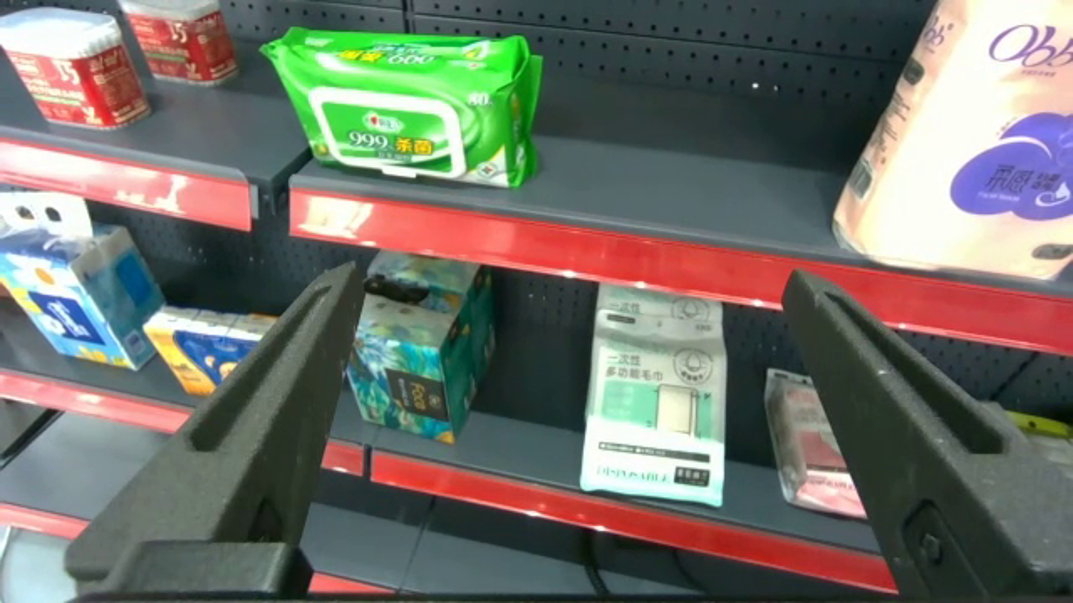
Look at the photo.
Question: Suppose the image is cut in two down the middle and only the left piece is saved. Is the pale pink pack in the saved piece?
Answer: no

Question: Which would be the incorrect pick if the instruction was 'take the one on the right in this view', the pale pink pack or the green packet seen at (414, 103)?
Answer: the green packet

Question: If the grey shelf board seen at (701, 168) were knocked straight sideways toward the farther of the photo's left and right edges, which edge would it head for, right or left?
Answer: left

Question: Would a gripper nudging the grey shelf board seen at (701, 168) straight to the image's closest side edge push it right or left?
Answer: right

